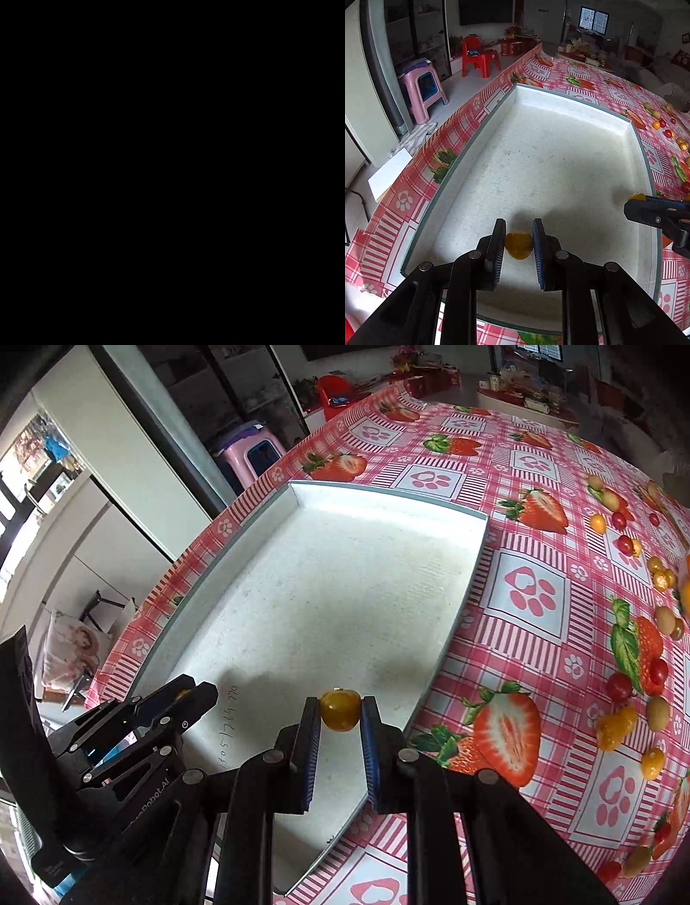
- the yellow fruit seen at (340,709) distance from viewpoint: 113 mm
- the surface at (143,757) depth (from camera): 98 mm
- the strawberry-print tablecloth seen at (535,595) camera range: 159 mm
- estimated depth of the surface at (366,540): 222 mm
